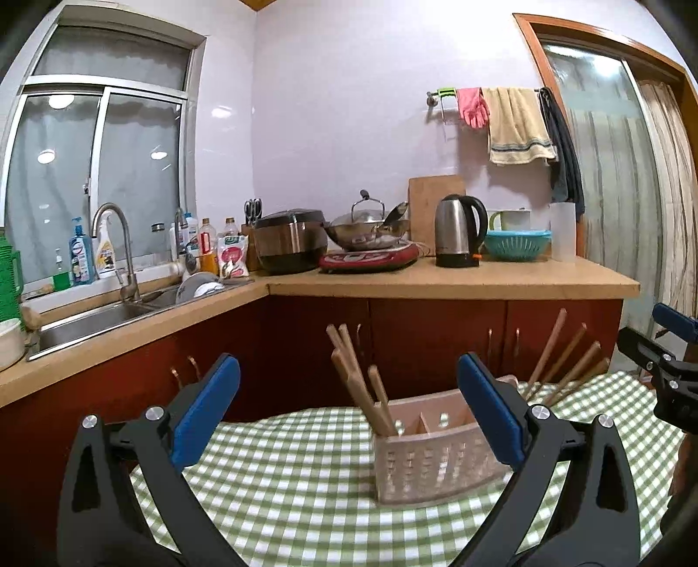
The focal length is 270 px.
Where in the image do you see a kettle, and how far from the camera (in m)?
(458, 230), 0.783 m

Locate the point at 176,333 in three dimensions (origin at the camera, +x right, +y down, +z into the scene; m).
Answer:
(-0.428, 0.128, 0.559)

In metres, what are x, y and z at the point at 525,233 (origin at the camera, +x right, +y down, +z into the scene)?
(0.576, -0.158, 0.736)

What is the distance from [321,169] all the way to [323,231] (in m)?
0.463

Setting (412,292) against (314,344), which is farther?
(314,344)

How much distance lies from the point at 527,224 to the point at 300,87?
1408 millimetres

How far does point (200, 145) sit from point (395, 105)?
1.037 m

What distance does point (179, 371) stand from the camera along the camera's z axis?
550 mm

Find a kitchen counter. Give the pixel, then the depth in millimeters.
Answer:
(436,279), 683 millimeters

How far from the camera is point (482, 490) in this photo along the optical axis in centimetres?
24.5

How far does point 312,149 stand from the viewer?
4.353ft

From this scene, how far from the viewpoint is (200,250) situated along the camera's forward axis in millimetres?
1051

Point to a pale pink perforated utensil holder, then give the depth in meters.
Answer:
(431,454), 0.224 meters

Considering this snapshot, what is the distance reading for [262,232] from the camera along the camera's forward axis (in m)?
0.970

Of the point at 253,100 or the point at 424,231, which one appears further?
the point at 253,100

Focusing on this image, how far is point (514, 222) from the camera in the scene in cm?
82.6

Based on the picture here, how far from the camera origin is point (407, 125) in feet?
3.588

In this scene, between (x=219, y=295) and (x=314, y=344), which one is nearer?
(x=219, y=295)

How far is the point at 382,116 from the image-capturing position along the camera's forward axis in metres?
1.131

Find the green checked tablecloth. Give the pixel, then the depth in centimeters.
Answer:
[284,479], 31.0 centimeters

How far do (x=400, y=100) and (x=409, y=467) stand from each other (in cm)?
137.6
